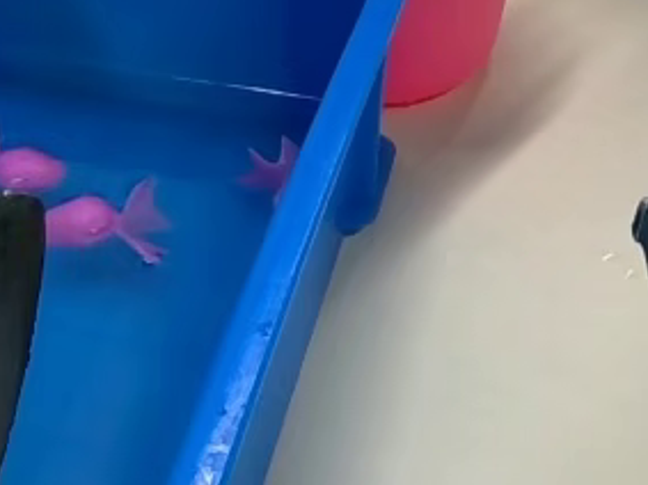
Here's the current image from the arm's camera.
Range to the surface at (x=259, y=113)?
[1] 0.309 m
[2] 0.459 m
1
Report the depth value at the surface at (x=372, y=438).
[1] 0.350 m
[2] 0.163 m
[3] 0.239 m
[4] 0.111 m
3
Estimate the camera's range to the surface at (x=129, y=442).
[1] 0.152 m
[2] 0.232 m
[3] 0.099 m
2
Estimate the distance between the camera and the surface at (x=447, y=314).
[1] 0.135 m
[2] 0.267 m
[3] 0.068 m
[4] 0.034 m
2
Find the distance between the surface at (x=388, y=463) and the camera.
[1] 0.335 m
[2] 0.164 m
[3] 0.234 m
3
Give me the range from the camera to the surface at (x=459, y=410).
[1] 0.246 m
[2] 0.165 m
1
